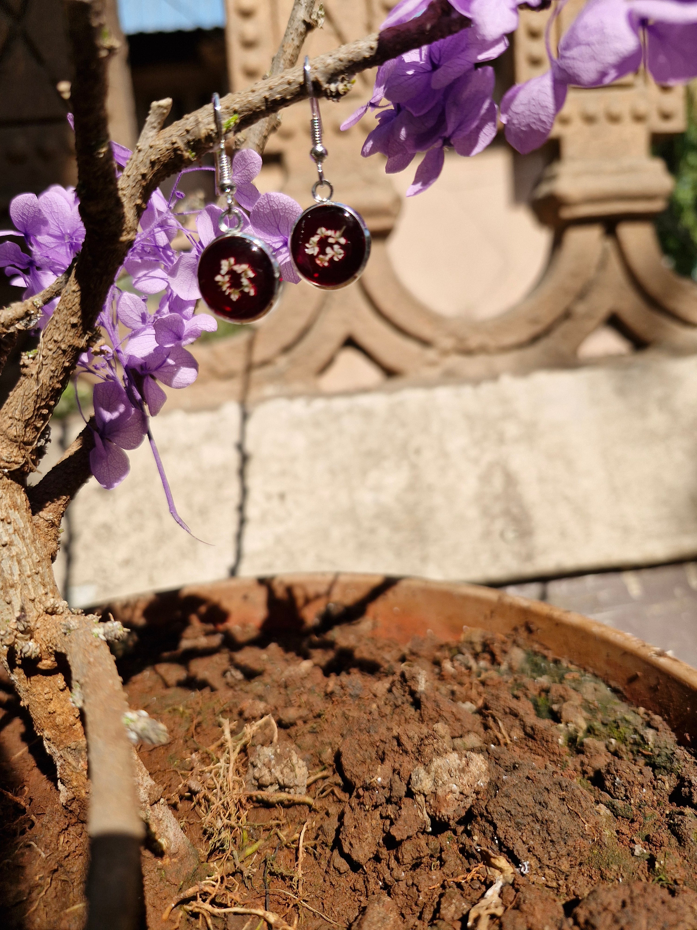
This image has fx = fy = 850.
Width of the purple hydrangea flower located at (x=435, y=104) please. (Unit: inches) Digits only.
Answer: 1.0
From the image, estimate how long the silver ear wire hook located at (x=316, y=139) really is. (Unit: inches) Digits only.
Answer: 0.9
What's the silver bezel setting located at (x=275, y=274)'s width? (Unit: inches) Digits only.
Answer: 0.5
